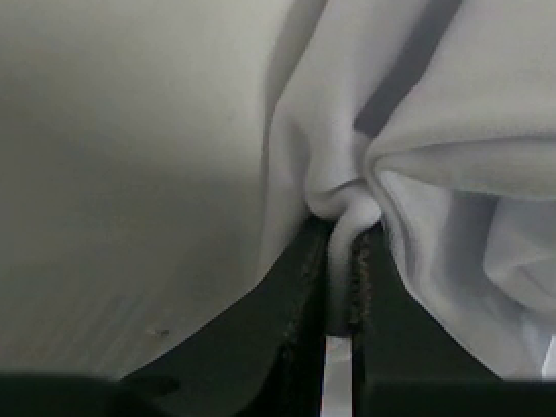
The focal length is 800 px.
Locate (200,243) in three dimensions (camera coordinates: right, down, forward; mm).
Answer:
(-13, 6, 137)

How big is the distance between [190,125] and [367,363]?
5.6cm

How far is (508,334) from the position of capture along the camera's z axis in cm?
18.3

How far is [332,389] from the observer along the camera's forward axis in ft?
0.24

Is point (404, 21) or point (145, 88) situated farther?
point (404, 21)

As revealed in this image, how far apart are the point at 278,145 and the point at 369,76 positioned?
2.0 cm

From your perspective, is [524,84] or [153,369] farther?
[524,84]

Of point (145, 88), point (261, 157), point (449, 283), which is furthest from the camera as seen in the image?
point (449, 283)

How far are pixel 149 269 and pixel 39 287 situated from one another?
0.062ft

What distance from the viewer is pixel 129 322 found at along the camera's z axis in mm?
133

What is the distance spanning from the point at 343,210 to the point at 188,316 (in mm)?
32

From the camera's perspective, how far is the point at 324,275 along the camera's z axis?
11.4cm

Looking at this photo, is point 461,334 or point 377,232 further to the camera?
point 461,334

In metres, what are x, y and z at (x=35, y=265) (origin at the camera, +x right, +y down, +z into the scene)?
(-0.033, 0.008, 0.115)

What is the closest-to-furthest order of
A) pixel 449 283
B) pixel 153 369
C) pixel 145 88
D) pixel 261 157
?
pixel 153 369
pixel 145 88
pixel 261 157
pixel 449 283

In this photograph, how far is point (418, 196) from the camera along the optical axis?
0.14 metres

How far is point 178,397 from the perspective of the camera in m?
0.07

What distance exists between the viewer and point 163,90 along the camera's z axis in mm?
119

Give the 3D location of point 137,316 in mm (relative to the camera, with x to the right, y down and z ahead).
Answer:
(-22, 17, 133)

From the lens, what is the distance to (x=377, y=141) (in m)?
0.13

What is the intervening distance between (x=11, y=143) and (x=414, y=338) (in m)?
0.06

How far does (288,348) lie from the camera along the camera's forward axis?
0.09 meters

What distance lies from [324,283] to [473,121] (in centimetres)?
3.9
